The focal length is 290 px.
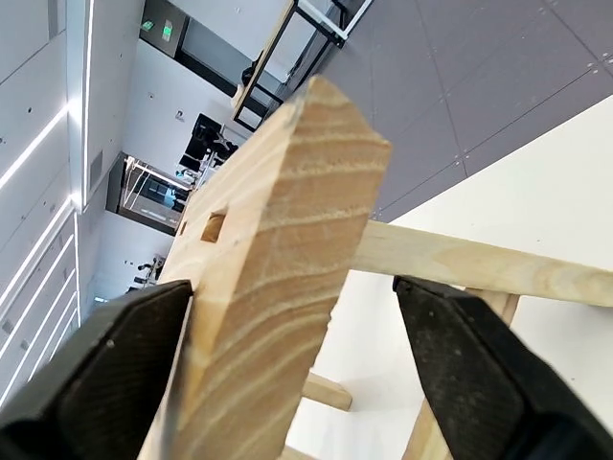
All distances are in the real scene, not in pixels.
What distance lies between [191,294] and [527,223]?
0.247 metres

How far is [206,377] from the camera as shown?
0.068m

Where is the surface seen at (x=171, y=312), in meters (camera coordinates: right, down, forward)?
(-0.036, 0.016, 0.081)

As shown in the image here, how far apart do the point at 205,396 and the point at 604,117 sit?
0.991 feet

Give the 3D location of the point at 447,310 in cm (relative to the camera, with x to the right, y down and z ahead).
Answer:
(3.5, 1.3, 6.9)

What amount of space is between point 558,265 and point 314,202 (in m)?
0.145

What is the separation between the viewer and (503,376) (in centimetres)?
5.4

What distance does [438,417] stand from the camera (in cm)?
7.4

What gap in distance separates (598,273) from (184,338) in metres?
0.205

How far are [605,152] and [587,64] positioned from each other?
113.5 centimetres

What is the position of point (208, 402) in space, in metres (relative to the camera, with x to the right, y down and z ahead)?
(-0.022, 0.034, 0.069)

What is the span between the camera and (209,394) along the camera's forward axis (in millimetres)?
69

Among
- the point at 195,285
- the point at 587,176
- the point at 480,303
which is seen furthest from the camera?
the point at 587,176

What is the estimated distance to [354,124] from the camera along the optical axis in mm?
77

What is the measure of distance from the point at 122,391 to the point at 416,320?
0.250 ft

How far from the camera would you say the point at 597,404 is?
0.156 metres

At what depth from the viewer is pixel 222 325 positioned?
6.8 cm

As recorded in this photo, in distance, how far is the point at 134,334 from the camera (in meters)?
0.066

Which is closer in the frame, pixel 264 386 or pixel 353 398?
pixel 264 386

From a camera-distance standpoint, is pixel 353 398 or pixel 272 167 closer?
pixel 272 167

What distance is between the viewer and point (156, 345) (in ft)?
0.241

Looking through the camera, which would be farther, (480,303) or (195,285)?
(195,285)

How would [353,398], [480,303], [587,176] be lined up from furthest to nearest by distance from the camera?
[353,398], [587,176], [480,303]
